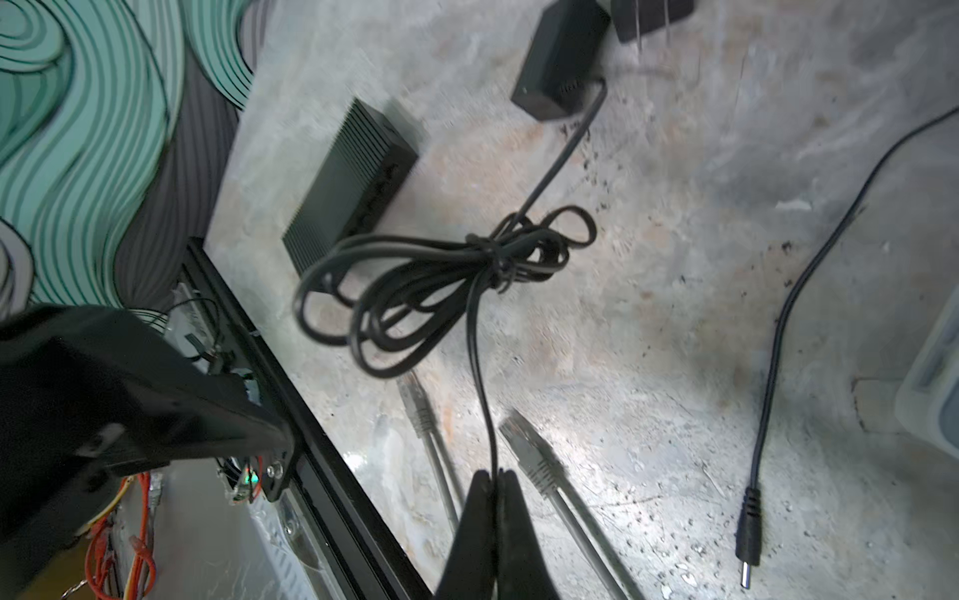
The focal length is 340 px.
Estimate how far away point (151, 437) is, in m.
0.136
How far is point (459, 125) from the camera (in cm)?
24.4
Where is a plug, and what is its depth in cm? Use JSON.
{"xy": [750, 513], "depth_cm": 13.8}
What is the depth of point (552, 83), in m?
0.179
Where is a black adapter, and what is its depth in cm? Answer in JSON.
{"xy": [574, 21], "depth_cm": 17.6}
